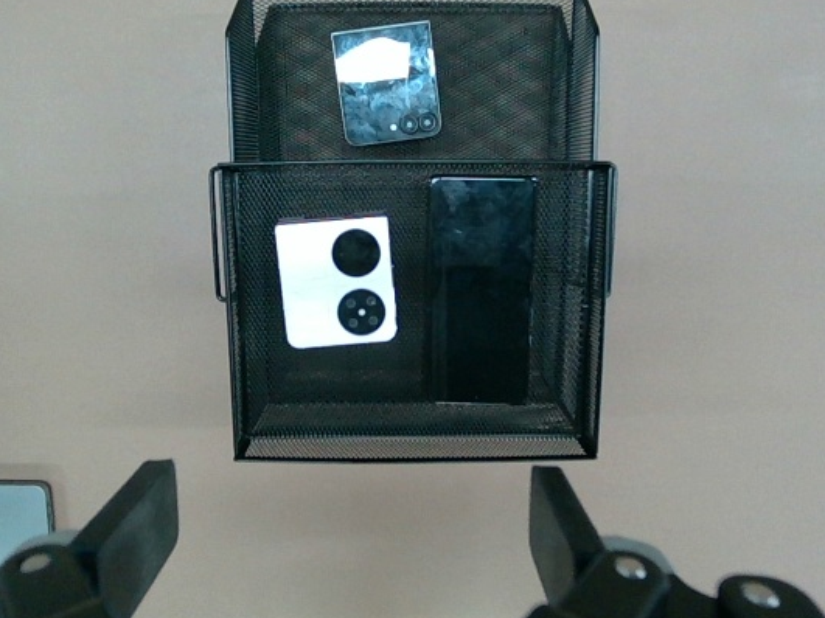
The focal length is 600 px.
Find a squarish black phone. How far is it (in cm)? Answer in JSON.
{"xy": [387, 83], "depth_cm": 43.8}
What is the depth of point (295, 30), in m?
0.508
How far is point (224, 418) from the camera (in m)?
0.559
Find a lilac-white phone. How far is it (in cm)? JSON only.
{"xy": [341, 281], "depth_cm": 39.7}
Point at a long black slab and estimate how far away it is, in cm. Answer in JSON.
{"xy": [483, 288], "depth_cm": 40.5}
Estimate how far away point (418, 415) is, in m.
0.462
